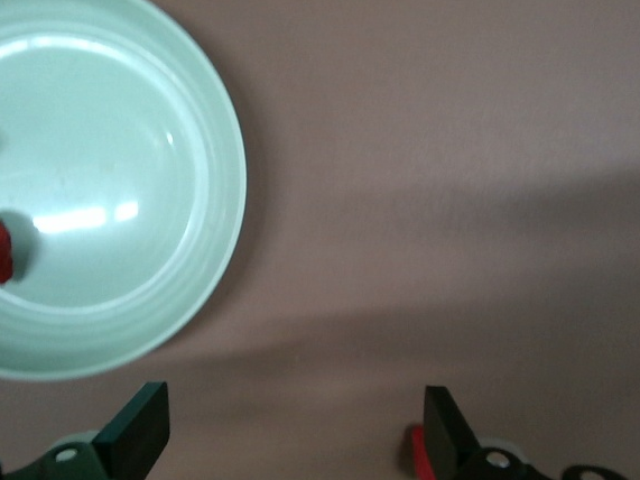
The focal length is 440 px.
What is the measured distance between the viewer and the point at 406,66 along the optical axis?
24.7 centimetres

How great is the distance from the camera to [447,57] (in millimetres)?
249

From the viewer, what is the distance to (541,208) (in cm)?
25.8

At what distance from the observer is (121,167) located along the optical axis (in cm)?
23.3

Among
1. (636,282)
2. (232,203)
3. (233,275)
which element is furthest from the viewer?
(636,282)

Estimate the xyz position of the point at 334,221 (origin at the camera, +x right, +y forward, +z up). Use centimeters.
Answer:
(0.8, 24.8, 1.0)

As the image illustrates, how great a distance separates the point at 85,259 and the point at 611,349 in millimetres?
315

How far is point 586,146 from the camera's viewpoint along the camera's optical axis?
0.258 metres

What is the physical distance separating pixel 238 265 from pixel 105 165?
88mm

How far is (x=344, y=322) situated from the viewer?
0.825 feet

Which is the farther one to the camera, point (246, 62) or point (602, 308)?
point (602, 308)

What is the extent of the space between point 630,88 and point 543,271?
12.2 centimetres

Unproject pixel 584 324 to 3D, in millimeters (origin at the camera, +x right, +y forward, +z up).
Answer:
(163, 264, -52)

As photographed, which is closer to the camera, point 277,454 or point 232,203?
point 232,203

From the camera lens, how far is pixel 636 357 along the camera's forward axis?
26.8 centimetres

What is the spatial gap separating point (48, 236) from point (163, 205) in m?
0.063

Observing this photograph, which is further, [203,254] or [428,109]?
[428,109]

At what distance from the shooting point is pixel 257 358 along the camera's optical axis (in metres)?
0.248

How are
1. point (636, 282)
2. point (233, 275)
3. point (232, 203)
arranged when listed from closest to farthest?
point (232, 203)
point (233, 275)
point (636, 282)

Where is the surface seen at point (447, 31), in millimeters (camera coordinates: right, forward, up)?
(73, 248, 119)

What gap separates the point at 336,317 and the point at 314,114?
11.6 centimetres

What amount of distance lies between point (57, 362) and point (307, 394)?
13.3cm

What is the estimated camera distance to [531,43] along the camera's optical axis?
0.252 meters
